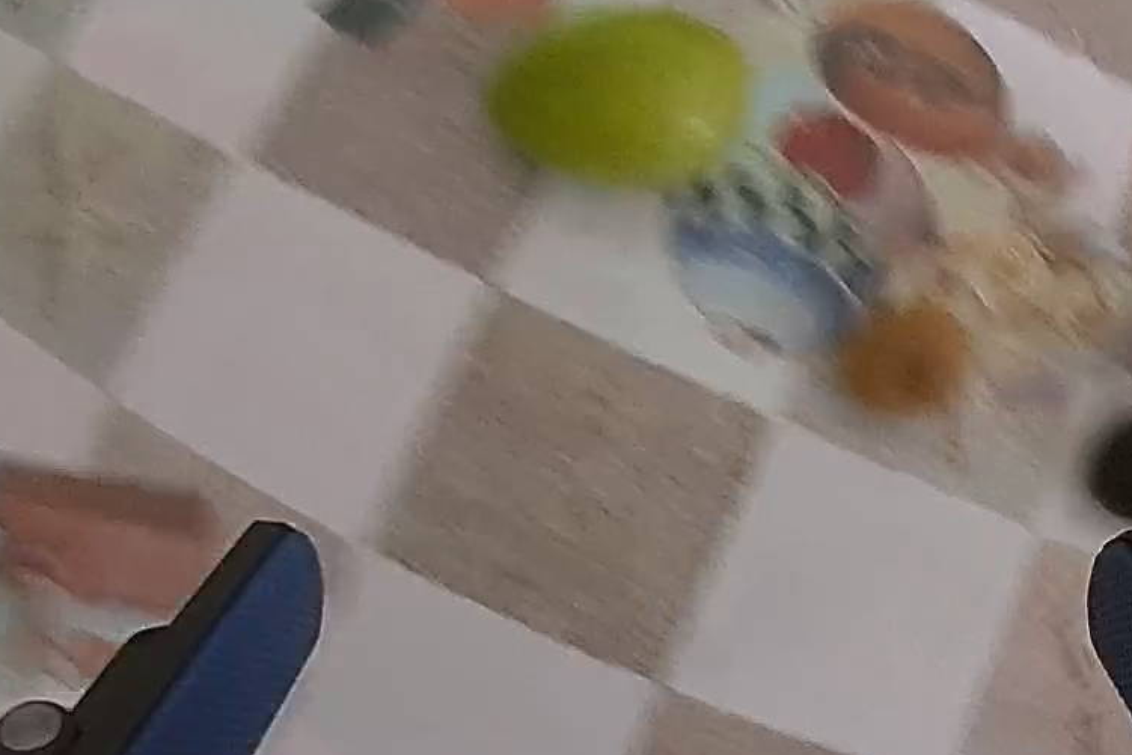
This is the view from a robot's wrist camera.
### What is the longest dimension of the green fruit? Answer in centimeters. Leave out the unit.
5.3

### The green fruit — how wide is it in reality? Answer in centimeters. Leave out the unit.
3.5

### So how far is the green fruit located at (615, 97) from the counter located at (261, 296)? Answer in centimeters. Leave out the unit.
8.8

